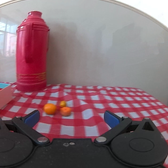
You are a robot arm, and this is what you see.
The real-world width of the smaller orange fruit at 65,111 is close to 3.2 cm.
The depth at the smaller orange fruit at 65,111 is 26.6 cm.
The distance of the checked tablecloth at 121,101 from the tall red thermos at 31,53 is about 41.2 cm.
The checked tablecloth at 121,101 lies at roughly 37.6 cm from the camera.
